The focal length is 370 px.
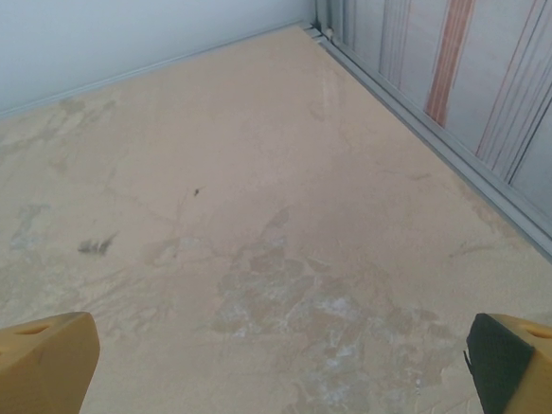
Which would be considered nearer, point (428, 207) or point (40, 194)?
point (428, 207)

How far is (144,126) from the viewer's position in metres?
0.430

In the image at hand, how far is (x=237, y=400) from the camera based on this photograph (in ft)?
0.777

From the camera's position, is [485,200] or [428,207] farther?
[485,200]

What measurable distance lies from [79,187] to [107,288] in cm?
13.3

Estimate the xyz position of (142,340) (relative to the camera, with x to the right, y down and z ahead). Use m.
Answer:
(-0.095, 0.095, 0.269)

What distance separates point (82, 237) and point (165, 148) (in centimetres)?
12.4

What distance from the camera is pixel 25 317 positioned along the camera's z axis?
0.292 metres

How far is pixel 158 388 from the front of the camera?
24.7 cm

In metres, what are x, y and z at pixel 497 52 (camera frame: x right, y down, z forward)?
(0.195, -0.135, 0.318)

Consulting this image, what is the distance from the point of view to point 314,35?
538 mm

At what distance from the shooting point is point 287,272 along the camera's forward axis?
28.9 centimetres

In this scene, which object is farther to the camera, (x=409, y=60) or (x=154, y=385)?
(x=409, y=60)

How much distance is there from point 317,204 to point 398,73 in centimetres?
24.8

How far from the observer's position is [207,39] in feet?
1.933

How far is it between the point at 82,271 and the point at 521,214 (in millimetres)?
370

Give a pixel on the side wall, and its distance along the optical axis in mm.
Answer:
[472, 66], 350 mm

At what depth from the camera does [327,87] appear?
17.10 inches
